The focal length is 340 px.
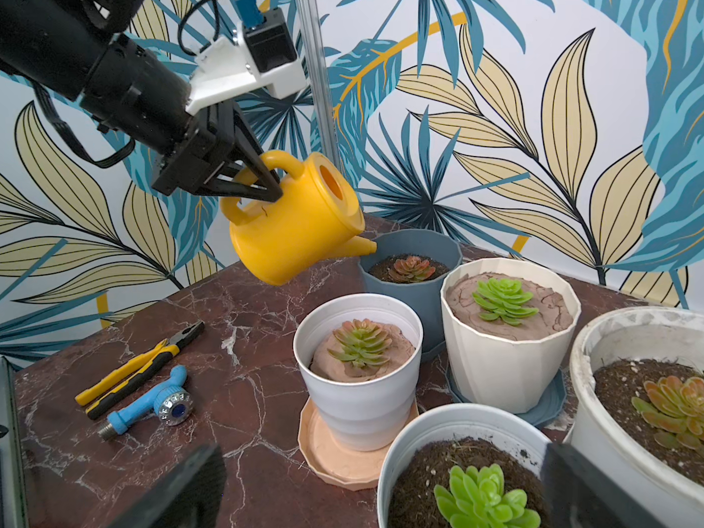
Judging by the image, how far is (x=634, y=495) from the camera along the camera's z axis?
0.208 meters

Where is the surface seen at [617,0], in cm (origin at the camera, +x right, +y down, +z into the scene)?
(34.1, -31.3, 40.4)

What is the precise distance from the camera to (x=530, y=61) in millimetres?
502

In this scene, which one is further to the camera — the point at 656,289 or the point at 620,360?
the point at 656,289

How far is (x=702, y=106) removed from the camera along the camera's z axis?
1.250 feet

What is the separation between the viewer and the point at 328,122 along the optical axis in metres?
0.878

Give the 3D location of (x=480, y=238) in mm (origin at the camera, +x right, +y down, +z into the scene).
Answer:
(274, -50, 689)

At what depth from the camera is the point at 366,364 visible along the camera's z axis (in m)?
0.333

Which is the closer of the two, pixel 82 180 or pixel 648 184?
pixel 648 184

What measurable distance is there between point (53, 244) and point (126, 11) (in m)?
0.537

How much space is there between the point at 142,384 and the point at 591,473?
0.564 metres

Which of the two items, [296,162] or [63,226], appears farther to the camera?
[63,226]

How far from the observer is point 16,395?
0.534 meters

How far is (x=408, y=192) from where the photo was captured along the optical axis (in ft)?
2.592

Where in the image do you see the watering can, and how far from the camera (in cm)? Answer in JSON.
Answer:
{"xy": [293, 227], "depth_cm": 35.2}

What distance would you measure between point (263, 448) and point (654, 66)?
65.2 cm

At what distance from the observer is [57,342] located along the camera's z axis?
2.164 feet

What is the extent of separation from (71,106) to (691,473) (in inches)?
33.24
